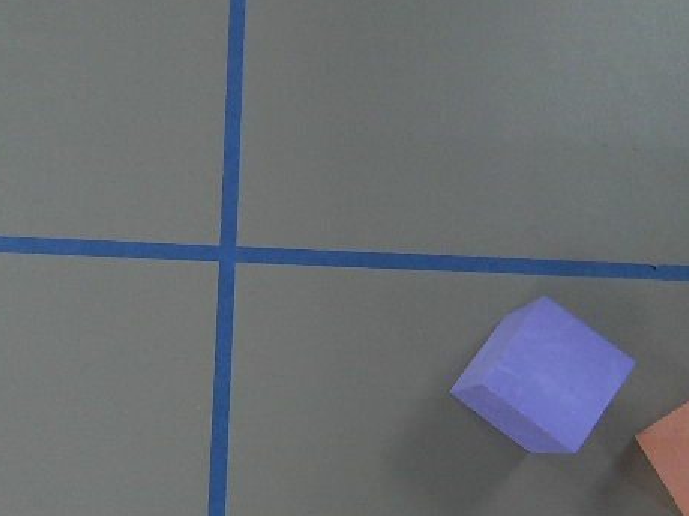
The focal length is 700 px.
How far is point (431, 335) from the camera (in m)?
0.420
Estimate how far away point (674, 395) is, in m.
0.425
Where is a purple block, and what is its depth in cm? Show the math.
Pixel: (544, 377)
Edges: (490, 338), (599, 418)
Span in pixels = √((599 − 490)² + (418 − 338)²) = 135 px
Real span ≈ 7.1 cm
Distance from the camera = focal length × real span / span in pixels = 700 × 7.1 / 135 = 36.8 cm
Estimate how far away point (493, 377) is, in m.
0.358
